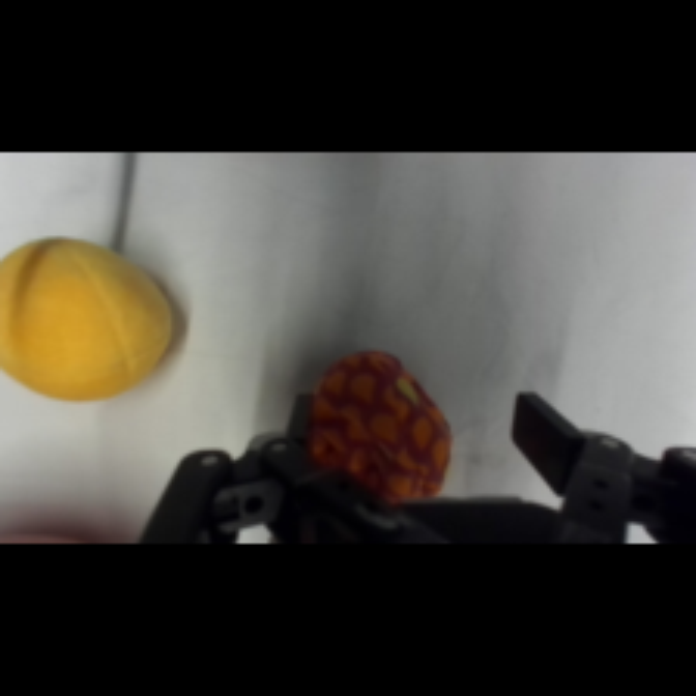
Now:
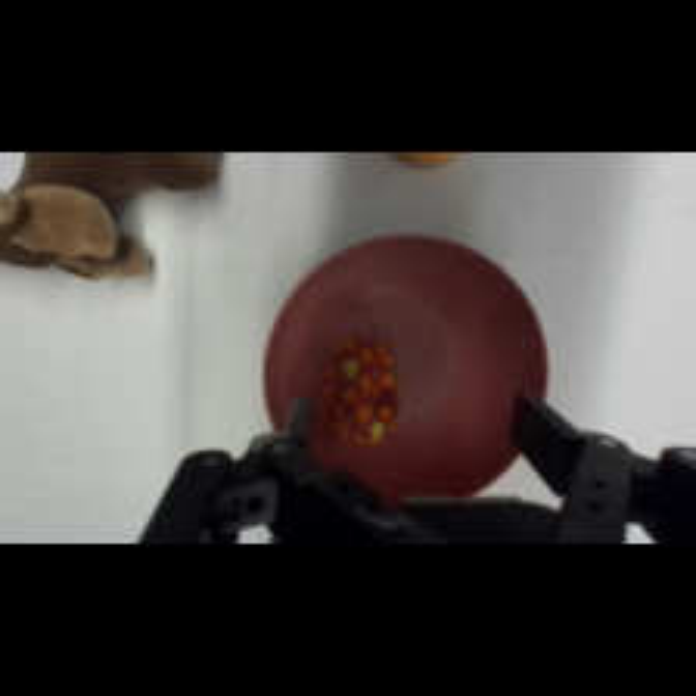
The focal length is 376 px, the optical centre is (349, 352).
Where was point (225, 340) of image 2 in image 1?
out of view
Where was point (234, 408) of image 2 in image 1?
out of view
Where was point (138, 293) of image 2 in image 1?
out of view
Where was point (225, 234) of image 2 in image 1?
out of view
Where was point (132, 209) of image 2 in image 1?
out of view
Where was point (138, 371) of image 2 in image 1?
out of view
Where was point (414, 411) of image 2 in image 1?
out of view
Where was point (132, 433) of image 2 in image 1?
out of view
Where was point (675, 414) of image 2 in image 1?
out of view
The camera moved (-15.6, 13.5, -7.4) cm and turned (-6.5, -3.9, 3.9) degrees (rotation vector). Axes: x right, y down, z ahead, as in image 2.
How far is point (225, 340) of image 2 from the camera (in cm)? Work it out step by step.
Match in image 1: out of view, so can't triangulate
Estimated depth ≈ 29.1 cm
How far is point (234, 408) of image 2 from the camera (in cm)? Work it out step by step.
Match in image 1: out of view, so can't triangulate
Estimated depth ≈ 29.9 cm
